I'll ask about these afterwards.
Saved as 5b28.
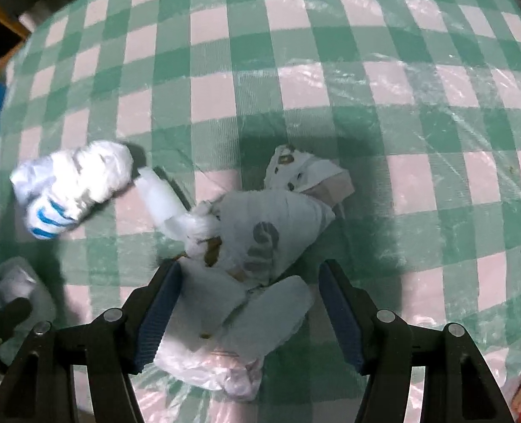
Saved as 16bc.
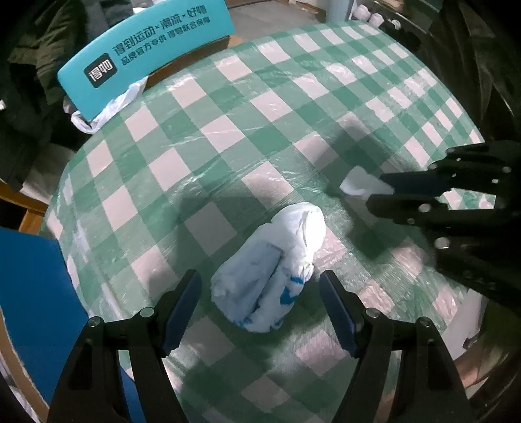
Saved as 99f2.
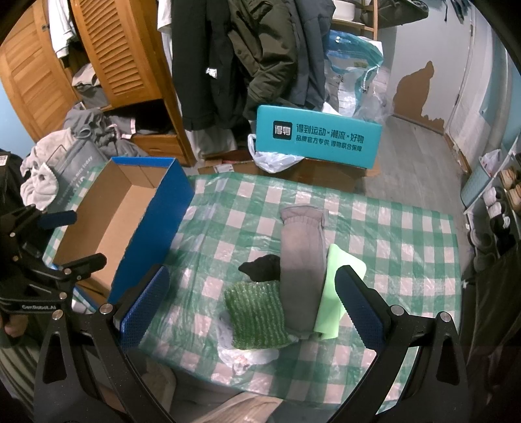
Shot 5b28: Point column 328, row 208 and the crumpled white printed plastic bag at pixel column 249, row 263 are 4 cm apart.
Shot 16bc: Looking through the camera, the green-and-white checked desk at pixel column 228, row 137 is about 17 cm away.
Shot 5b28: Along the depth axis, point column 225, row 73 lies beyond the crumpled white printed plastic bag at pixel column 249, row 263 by 3 cm.
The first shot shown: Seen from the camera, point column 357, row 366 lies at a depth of 6 cm.
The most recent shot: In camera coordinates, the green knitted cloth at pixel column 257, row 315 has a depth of 23 cm.
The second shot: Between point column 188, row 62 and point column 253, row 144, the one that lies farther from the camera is point column 188, row 62.
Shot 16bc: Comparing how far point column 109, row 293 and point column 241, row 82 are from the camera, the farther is point column 241, row 82.
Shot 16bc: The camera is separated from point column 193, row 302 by 10 cm.
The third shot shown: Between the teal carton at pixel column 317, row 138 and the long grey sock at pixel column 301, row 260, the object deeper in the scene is the teal carton.
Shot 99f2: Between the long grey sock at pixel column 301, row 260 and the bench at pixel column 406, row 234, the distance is 25 cm.
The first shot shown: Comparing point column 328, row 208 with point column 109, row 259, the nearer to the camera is point column 328, row 208.
